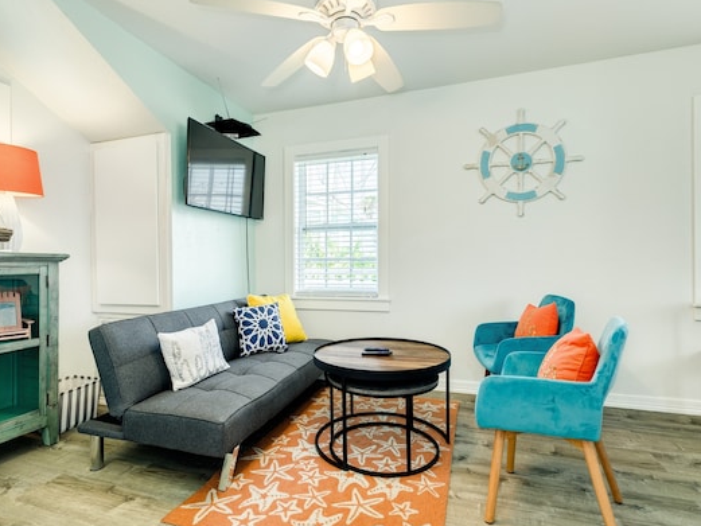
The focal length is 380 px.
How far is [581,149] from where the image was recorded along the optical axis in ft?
9.91

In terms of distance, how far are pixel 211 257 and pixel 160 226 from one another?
57 cm

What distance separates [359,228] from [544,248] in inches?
62.0

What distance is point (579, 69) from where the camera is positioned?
119 inches

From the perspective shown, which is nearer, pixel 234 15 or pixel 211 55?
pixel 234 15

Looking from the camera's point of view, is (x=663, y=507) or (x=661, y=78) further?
(x=661, y=78)

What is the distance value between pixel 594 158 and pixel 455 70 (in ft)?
4.21

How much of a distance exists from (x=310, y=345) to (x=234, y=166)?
66.7 inches

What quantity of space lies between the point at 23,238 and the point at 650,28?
4421 mm

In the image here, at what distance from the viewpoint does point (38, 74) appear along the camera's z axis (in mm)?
2393

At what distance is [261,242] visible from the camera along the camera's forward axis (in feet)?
12.7

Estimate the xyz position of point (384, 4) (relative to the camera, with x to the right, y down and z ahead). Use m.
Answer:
(0.20, -1.54, 2.26)

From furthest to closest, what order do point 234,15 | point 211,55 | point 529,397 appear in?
point 211,55
point 234,15
point 529,397

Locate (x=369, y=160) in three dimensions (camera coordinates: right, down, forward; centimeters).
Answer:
(17, -97, 356)

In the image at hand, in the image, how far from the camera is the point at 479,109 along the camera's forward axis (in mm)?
3240

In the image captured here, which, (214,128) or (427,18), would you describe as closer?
(427,18)

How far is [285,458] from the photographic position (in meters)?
2.11

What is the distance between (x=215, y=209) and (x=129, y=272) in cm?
83

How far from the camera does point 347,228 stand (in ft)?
11.9

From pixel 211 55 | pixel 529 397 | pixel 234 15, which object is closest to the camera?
pixel 529 397

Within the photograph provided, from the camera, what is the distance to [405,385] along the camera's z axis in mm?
2036

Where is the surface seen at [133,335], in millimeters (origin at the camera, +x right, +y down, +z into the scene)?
(-1228, 411, 2080)

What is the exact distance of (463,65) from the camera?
9.83 ft
